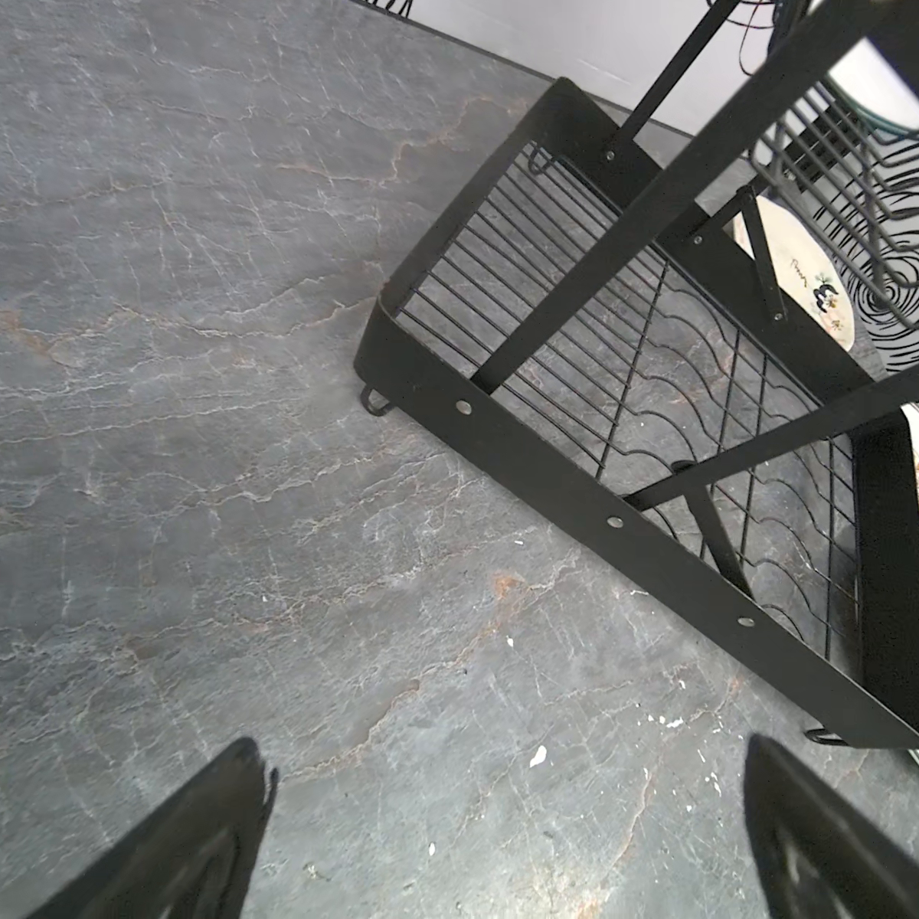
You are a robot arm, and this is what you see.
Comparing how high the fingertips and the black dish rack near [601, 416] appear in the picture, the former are lower.
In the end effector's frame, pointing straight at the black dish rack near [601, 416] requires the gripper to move down.
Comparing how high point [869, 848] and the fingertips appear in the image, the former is lower.
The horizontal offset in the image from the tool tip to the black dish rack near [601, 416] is 71 mm to the right.
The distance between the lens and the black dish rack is 368 mm.
